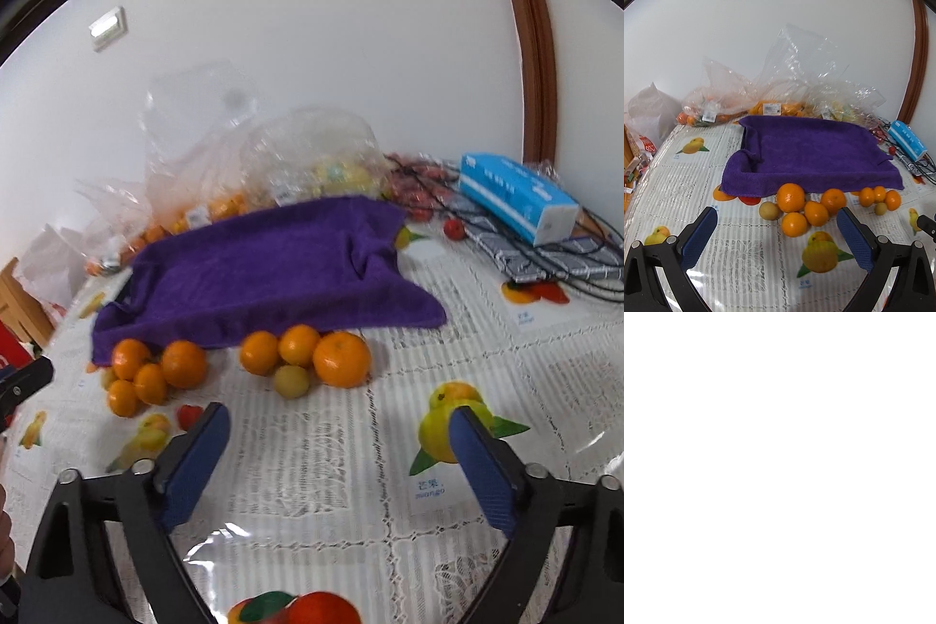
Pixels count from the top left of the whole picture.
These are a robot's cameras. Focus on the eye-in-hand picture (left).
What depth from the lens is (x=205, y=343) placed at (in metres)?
0.266

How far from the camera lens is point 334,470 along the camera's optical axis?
166 millimetres

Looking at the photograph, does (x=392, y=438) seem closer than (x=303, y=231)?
Yes

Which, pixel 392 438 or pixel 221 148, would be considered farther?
pixel 221 148

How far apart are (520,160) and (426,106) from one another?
0.240 m

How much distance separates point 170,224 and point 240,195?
5.71 inches

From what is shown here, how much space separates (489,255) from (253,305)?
0.254 meters

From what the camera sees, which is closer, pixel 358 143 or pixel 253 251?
pixel 358 143

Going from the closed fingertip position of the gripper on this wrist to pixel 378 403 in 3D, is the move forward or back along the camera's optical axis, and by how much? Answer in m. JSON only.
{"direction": "forward", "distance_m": 0.070}

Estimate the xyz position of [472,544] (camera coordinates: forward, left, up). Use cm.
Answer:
(10.8, -8.6, -13.0)

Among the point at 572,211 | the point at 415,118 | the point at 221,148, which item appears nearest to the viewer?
the point at 572,211

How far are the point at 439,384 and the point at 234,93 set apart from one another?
0.429 meters

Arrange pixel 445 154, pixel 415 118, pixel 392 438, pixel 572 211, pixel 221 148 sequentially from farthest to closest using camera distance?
pixel 445 154
pixel 415 118
pixel 221 148
pixel 572 211
pixel 392 438

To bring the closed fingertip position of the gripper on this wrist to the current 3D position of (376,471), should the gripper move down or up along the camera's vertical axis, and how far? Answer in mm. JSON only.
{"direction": "down", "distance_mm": 55}

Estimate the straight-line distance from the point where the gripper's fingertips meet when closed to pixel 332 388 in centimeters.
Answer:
8.8

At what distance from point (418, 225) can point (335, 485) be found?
318 millimetres

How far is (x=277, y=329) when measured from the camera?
0.255 meters

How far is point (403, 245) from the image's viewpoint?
325 mm

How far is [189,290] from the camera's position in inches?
13.76

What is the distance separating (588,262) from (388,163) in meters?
0.348

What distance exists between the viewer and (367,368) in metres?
0.201

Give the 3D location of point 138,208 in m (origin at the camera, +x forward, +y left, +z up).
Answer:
(0.374, 0.265, 0.159)

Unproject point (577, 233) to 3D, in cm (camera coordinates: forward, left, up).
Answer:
(27.1, -35.6, 11.5)

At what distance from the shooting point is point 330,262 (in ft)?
1.056

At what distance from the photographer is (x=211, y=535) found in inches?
5.66

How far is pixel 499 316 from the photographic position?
0.725 feet

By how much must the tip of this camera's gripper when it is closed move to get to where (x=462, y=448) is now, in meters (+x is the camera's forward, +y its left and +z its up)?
(-0.040, -0.040, -0.005)
